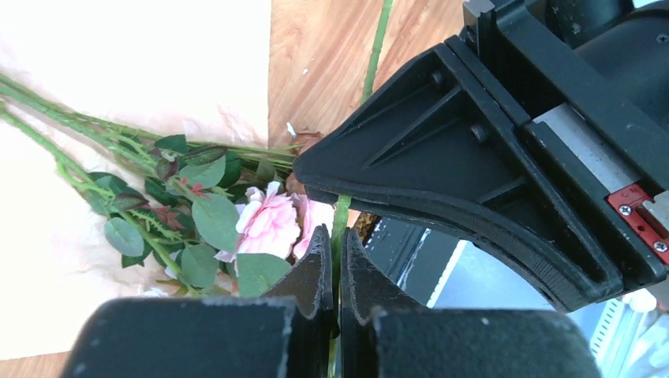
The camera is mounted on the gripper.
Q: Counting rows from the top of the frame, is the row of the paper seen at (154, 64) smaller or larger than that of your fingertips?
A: Smaller.
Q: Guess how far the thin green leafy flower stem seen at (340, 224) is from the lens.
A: Roughly 13.9cm.
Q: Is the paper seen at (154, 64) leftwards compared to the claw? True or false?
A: True.
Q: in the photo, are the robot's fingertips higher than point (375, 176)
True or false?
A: False.
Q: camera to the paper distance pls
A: Roughly 30.6cm.
